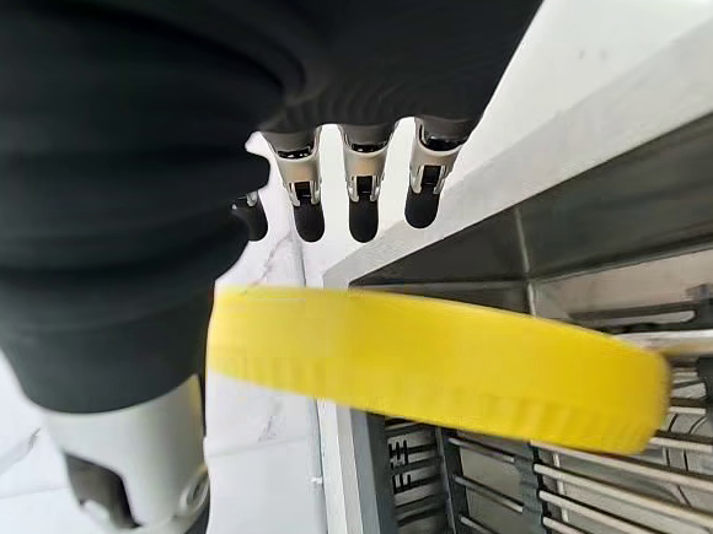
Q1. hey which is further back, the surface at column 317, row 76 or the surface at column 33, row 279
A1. The surface at column 317, row 76.

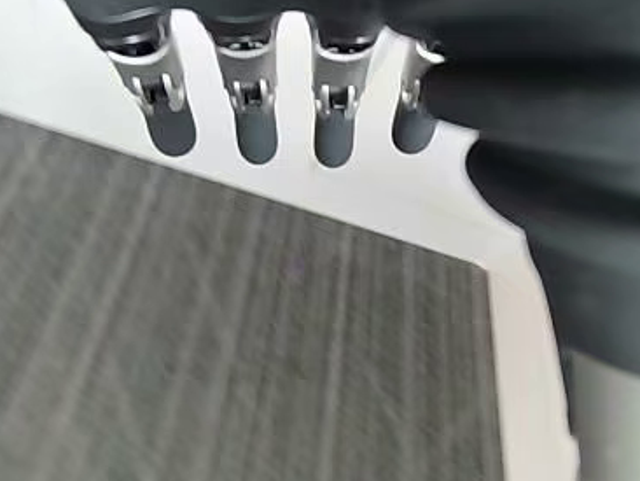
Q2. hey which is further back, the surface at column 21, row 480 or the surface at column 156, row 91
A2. The surface at column 21, row 480.

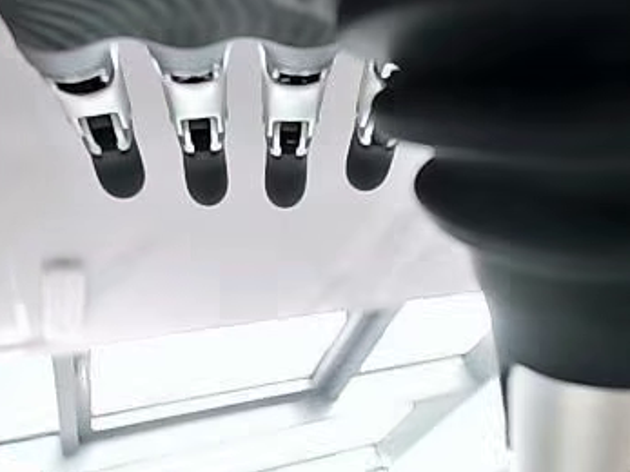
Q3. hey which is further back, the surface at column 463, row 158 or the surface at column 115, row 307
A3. The surface at column 115, row 307.

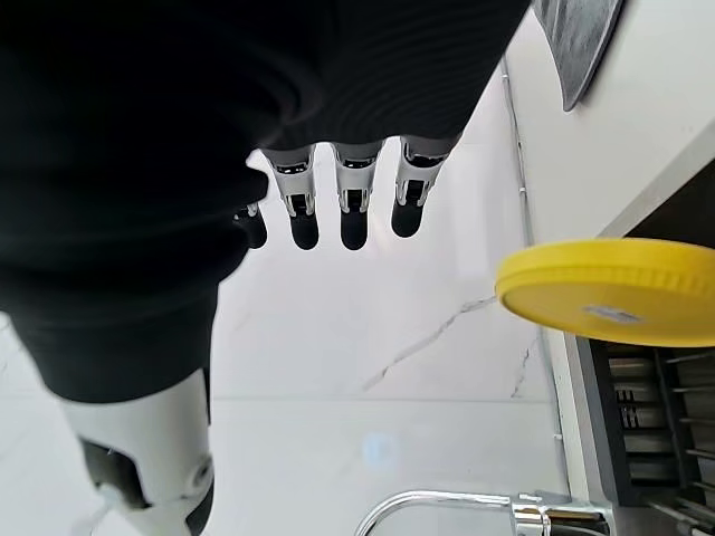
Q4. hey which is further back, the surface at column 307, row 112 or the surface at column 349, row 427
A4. The surface at column 349, row 427.

